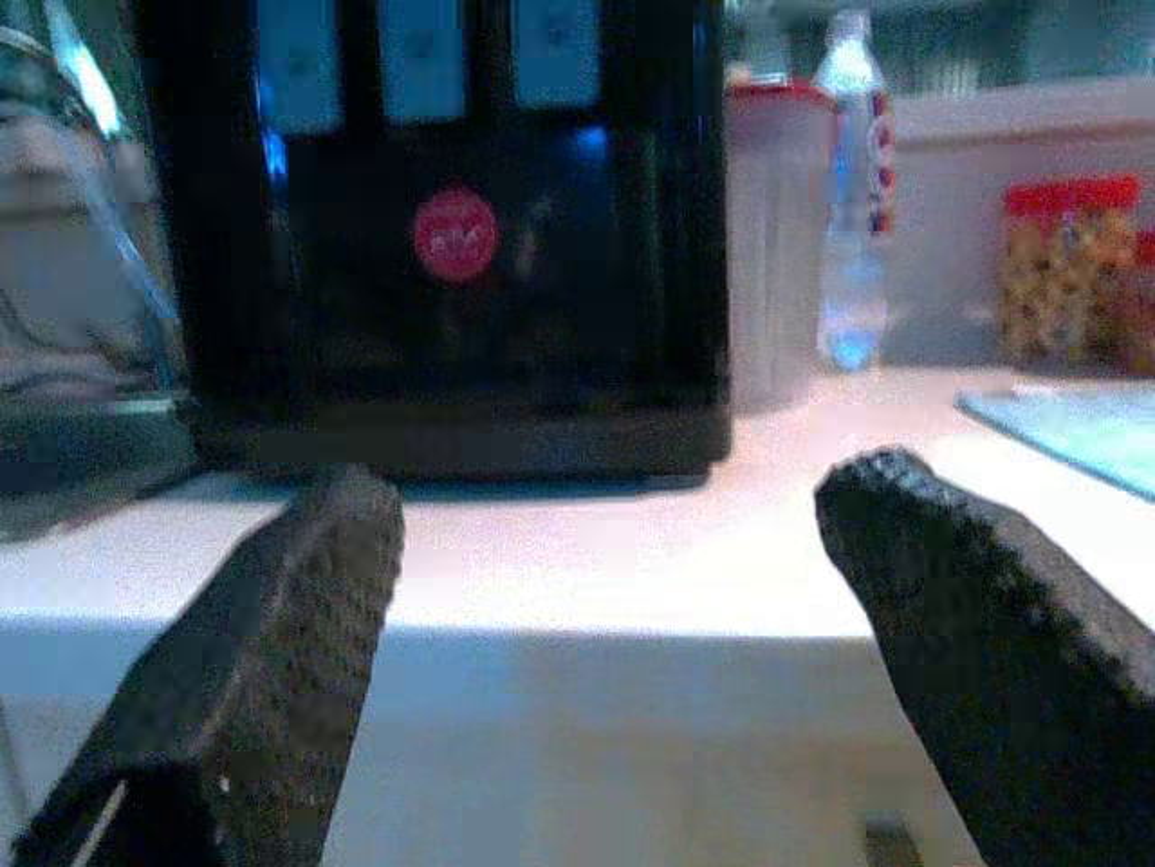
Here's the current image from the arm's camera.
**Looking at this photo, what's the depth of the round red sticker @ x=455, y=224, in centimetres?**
Looks like 38.3 centimeters.

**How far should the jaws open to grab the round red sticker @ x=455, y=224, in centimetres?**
About 4.5 centimeters.

